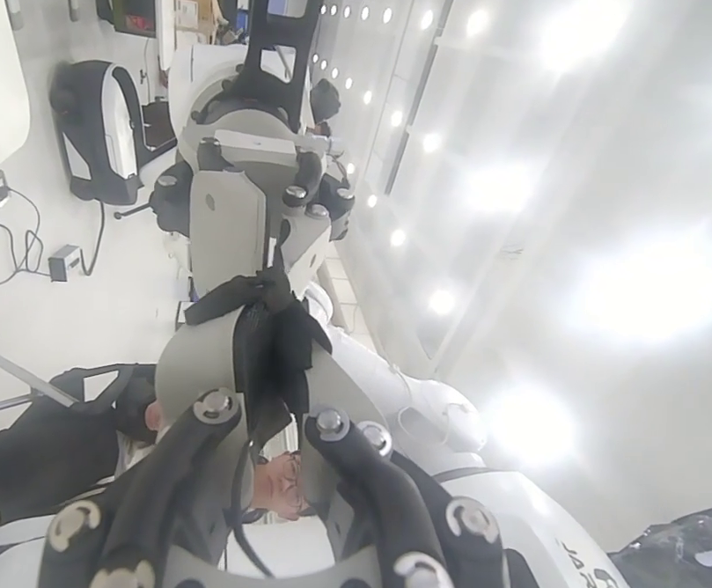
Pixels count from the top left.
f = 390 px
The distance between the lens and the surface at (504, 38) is 5.0 m.
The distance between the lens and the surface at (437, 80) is 5.7 m.
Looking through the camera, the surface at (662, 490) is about 3.6 m away.
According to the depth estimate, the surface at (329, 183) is 0.2 m from the camera.
